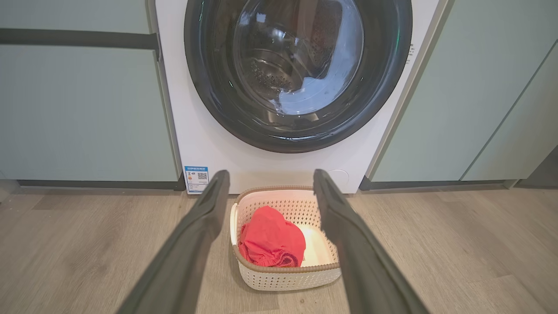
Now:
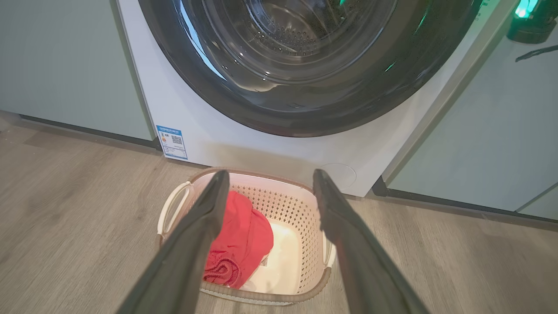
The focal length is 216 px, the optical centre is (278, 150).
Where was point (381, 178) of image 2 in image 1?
[365, 176]
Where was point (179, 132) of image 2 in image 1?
[206, 169]
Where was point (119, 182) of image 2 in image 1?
[152, 225]
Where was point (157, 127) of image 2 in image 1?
[184, 168]
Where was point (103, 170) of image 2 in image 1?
[131, 218]
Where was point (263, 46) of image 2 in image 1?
[277, 94]
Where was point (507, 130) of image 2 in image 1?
[439, 124]
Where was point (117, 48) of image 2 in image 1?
[159, 108]
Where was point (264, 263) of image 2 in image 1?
[304, 257]
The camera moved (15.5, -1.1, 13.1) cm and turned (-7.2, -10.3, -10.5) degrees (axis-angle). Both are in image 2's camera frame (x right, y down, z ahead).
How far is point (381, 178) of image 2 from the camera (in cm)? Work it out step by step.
In image 1: (365, 176)
Lens distortion: small
With the camera's turn undone = (365, 176) rotated by (7.2, 10.3, 10.5) degrees = (408, 170)
Disparity in x = 408 - 381 = 27 px
Pixels from centre = 408 - 278 = 130 px
Depth = (focal length × move right - pixels from centre × move ahead) / disparity = (216 × 15.5 - 130 × 13.1) / 27 = (3348 - 1703) / 27 = 1645 / 27 = 60.9 cm
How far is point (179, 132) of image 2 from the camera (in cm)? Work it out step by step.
In image 1: (206, 169)
Lens distortion: small
With the camera's turn undone = (206, 169) rotated by (7.2, 10.3, 10.5) degrees = (247, 132)
Disparity in x = 247 - 179 = 68 px
Pixels from centre = 247 - 278 = -31 px
Depth = (focal length × move right - pixels from centre × move ahead) / disparity = (216 × 15.5 - (-31) × 13.1) / 68 = (3348 - (-406.1)) / 68 = 3754.1 / 68 = 55.2 cm
